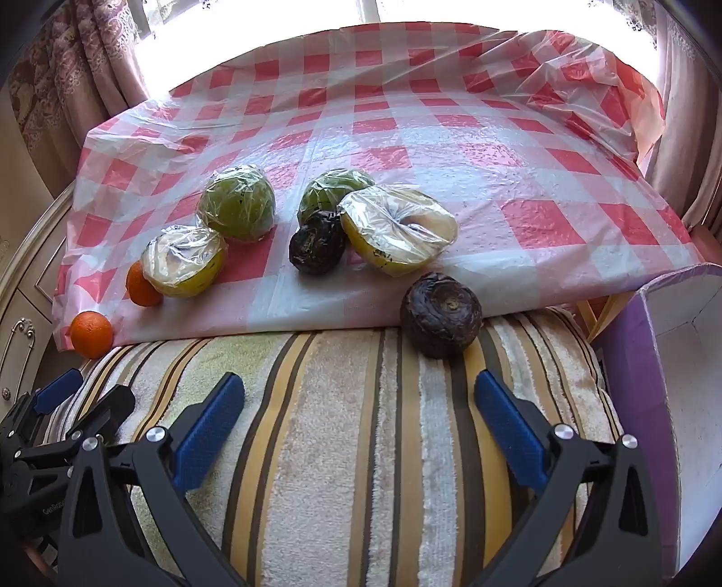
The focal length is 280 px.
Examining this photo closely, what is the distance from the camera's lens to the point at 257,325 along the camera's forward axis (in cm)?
15.0

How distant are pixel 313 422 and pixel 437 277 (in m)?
0.09

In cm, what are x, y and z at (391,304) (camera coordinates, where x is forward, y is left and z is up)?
(14.6, -1.7, -0.4)

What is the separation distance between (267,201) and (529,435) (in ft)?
0.67

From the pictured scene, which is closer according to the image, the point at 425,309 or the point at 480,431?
the point at 480,431

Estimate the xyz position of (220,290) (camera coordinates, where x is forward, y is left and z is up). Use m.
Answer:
(0.176, 0.097, 0.005)

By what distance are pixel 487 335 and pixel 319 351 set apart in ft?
0.28

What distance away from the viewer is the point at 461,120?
29.9cm

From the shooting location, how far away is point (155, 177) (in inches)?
13.98

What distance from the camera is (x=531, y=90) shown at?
32.4 cm

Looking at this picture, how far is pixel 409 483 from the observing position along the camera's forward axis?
0.242ft

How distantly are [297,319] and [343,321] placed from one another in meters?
0.03

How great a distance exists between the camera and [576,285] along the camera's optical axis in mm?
134

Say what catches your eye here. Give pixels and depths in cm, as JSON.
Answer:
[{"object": "striped towel", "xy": [361, 452], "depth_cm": 8.3}]

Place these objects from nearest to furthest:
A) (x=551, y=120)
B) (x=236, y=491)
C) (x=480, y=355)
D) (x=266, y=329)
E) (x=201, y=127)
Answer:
(x=236, y=491), (x=480, y=355), (x=266, y=329), (x=551, y=120), (x=201, y=127)

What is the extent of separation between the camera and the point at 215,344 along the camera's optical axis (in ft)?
0.46

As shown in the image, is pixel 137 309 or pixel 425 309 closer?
pixel 425 309

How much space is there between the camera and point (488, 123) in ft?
0.94
